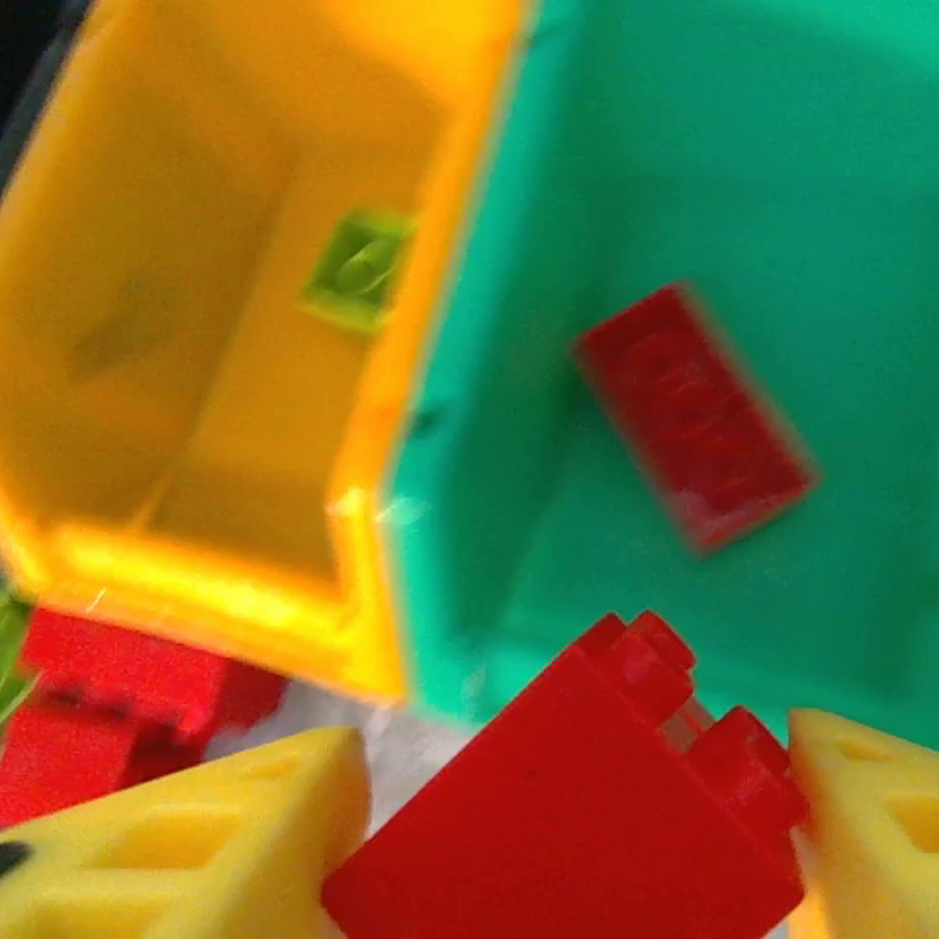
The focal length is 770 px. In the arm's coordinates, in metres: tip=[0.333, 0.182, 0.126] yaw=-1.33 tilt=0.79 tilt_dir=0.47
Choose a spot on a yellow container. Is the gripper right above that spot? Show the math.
Yellow container: at (163, 441)
Going straight down, the gripper lands at: (562, 759)
Error right in the image: about -0.144 m
Error up in the image: about 0.090 m
Image right, in the arm's axes = (cos(yaw), sin(yaw)) = (cos(-1.33), sin(-1.33)) = (0.238, -0.971)
Image up, in the arm's axes = (-sin(yaw), cos(yaw)) = (0.971, 0.238)
Move = error right * image right + error up * image up = -0.144 * (0.238, -0.971) + 0.090 * (0.971, 0.238) = (0.053, 0.161) m
Goal = tip + move = (0.333, 0.182) + (0.053, 0.161) = (0.386, 0.343) m
Length of the move = sqrt(0.053^2 + 0.161^2) = 0.169 m
Lined up (within 0.02 m)? 0.169 >= 0.02, so no
